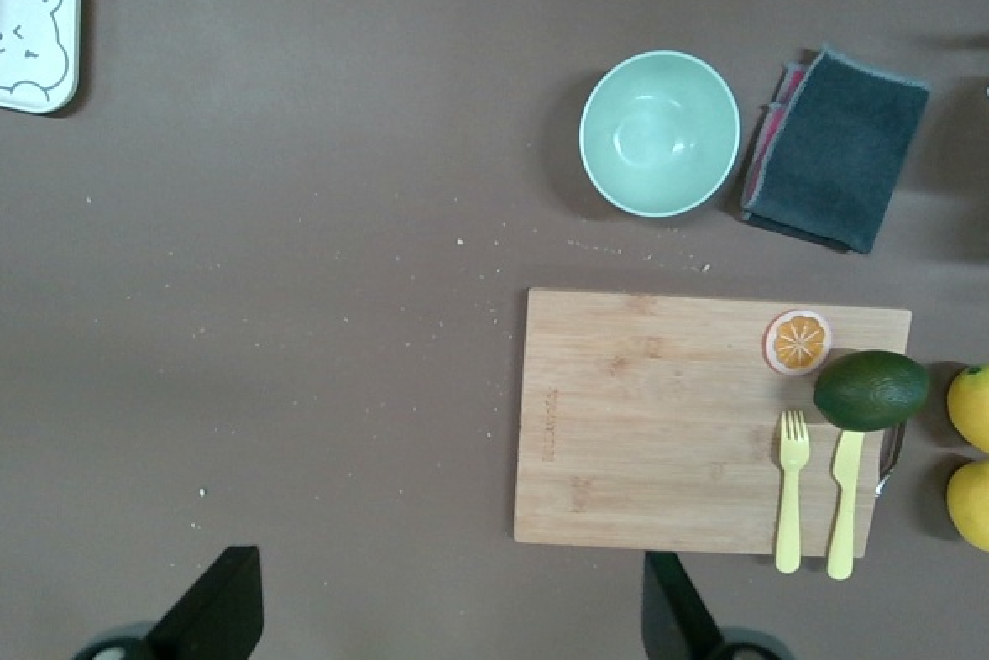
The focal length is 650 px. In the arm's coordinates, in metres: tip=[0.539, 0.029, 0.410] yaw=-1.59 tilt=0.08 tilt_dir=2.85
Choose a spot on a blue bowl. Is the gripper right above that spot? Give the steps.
Blue bowl: pixel (659, 126)
Spot straight below the gripper: (494, 307)
Error right in the picture ≈ 0.134 m
Error up in the picture ≈ 0.148 m
Picture right, in the arm's axes = (cos(yaw), sin(yaw)) = (cos(-1.59), sin(-1.59)) = (-0.019, -1.000)
Picture up, in the arm's axes = (-sin(yaw), cos(yaw)) = (1.000, -0.019)
Move = error right × picture right + error up × picture up = 0.134 × (-0.019, -1.000) + 0.148 × (1.000, -0.019) = (0.145, -0.137) m
Target = tip + move = (0.539, 0.029) + (0.145, -0.137) = (0.684, -0.108) m
Distance to move = √(0.145² + (-0.137)²) = 0.199 m
Lined up (within 0.02 m)? 0.199 ≥ 0.02, so no
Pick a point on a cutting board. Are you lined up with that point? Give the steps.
Cutting board: pixel (652, 407)
Spot straight below the gripper: (494, 307)
Error right in the picture ≈ 0.138 m
Error up in the picture ≈ -0.087 m
Picture right, in the arm's axes = (cos(yaw), sin(yaw)) = (cos(-1.59), sin(-1.59)) = (-0.019, -1.000)
Picture up, in the arm's axes = (-sin(yaw), cos(yaw)) = (1.000, -0.019)
Move = error right × picture right + error up × picture up = 0.138 × (-0.019, -1.000) + (-0.087) × (1.000, -0.019) = (-0.090, -0.136) m
Target = tip + move = (0.539, 0.029) + (-0.090, -0.136) = (0.449, -0.107) m
Distance to move = √((-0.090)² + (-0.136)²) = 0.163 m
Lined up (within 0.02 m)? 0.163 ≥ 0.02, so no
